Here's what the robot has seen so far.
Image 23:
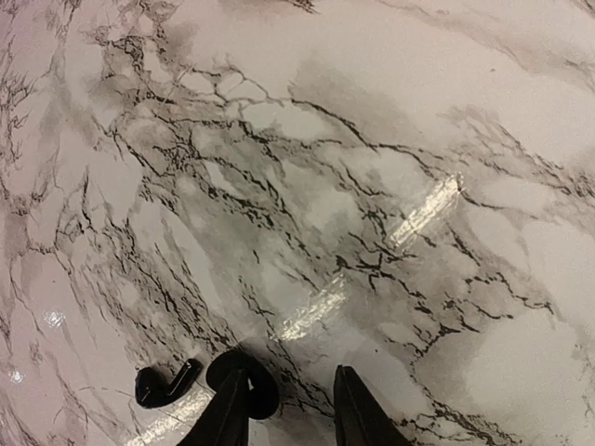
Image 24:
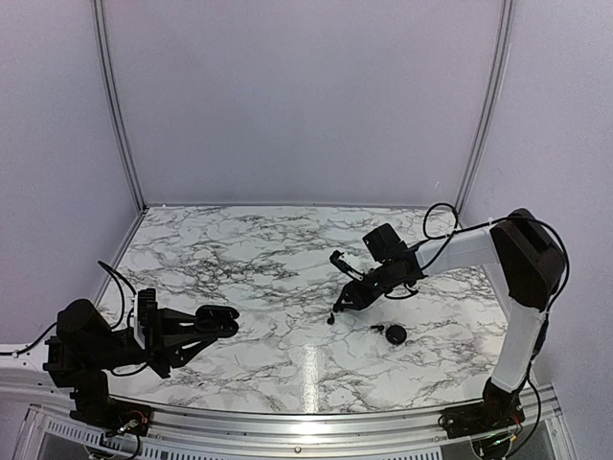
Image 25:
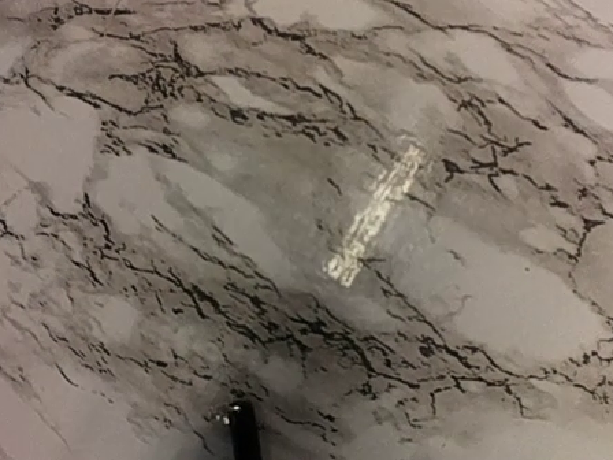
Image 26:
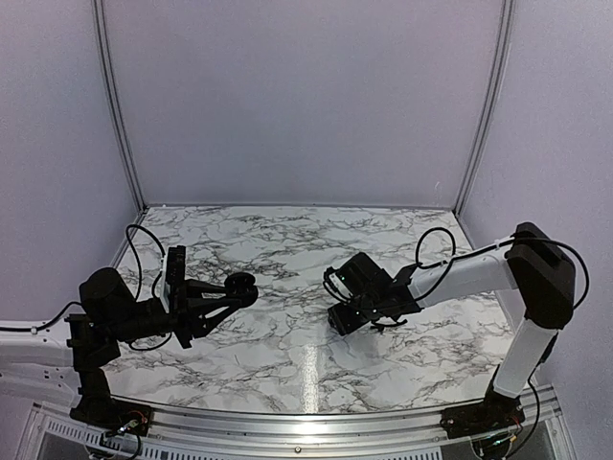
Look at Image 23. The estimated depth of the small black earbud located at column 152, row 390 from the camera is 4.3 in.
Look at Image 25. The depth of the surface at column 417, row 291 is 4.2 in.
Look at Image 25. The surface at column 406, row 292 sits 4.2 in from the camera.
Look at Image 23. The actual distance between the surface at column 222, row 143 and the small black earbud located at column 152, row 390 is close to 4.1 in.
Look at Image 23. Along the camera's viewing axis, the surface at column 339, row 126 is 4.3 in out.
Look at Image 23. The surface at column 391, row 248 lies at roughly 3.9 in from the camera.
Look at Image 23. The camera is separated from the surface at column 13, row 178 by 6.4 in.
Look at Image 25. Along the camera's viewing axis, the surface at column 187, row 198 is 4.4 in out.
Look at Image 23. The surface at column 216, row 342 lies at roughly 4.3 in from the camera.
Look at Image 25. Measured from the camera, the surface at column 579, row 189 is 4.4 in away.
